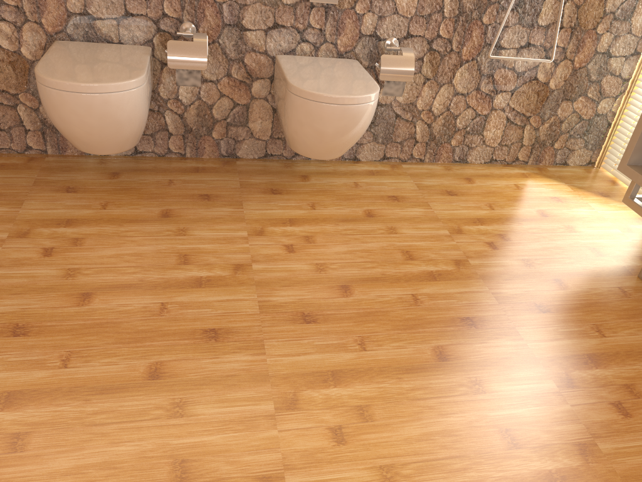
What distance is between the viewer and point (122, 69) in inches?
78.4

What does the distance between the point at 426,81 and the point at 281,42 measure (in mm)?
703

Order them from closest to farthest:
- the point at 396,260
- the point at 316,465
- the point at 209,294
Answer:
the point at 316,465
the point at 209,294
the point at 396,260

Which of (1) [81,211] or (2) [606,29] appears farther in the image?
(2) [606,29]

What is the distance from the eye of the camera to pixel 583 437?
1.48 m

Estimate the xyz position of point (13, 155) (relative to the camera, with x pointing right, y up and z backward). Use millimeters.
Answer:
(-1342, 373, -2426)

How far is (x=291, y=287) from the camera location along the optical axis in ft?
6.17

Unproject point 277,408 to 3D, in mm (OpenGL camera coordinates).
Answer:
(-113, -435, -1448)

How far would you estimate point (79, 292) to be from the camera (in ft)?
5.69

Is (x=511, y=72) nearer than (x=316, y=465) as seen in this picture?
No

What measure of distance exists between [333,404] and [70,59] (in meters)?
1.54

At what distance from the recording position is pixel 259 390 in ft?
4.89

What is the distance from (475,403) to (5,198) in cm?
186

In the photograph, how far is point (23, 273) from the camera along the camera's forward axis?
5.84 feet

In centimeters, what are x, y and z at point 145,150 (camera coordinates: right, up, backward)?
(-80, 41, -253)

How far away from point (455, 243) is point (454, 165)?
78 cm

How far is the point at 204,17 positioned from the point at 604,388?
6.49 ft

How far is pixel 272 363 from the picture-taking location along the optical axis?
1.58 meters

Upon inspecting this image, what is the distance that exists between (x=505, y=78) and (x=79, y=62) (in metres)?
1.88

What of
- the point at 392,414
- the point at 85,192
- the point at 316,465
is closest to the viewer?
the point at 316,465

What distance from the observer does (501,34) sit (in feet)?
8.36

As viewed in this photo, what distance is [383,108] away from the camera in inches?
104

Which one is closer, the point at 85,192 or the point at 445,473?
the point at 445,473
